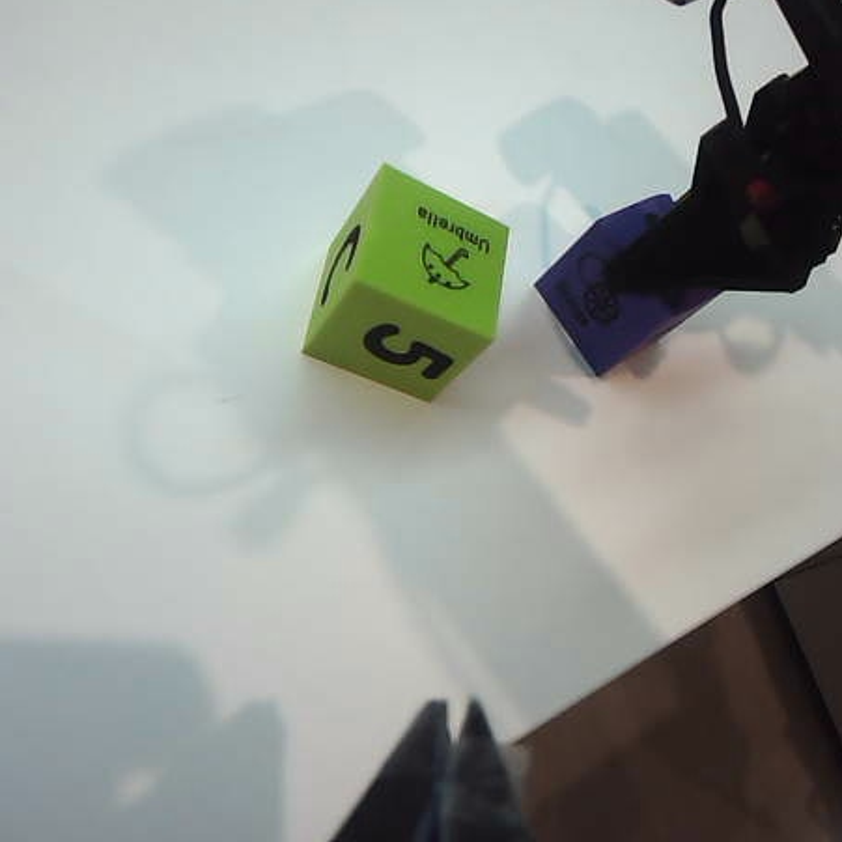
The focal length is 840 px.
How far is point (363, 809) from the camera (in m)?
0.079
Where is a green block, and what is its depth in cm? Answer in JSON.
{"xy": [406, 305], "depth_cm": 26.3}
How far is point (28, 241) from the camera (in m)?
0.260
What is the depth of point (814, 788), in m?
1.315
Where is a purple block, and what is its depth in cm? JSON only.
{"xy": [609, 327], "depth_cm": 35.5}
